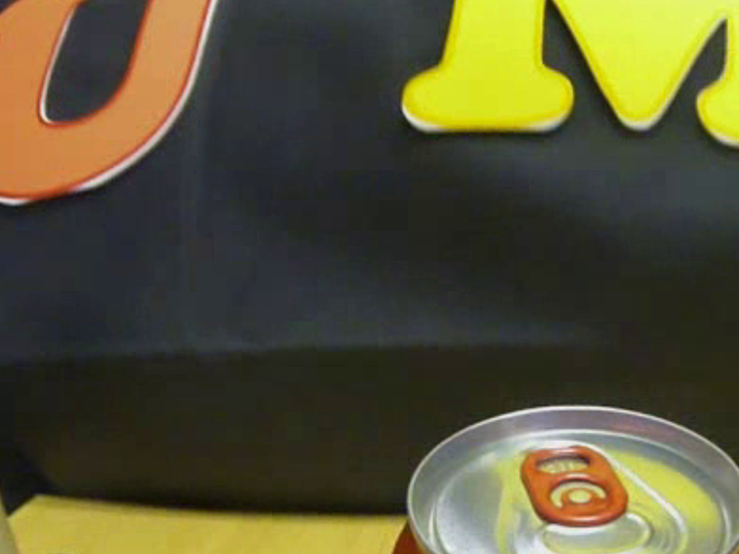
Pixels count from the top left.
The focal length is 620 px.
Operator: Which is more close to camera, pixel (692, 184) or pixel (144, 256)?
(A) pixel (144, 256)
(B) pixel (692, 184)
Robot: B
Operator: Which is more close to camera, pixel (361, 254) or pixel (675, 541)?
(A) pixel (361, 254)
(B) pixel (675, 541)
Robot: B
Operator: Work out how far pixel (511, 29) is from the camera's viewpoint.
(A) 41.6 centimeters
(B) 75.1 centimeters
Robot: A
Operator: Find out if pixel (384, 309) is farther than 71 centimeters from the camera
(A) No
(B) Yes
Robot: A
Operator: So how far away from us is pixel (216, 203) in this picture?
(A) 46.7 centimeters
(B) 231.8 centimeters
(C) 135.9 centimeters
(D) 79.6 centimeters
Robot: A
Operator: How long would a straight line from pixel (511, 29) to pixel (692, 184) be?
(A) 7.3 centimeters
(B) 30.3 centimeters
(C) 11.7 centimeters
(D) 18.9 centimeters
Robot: D
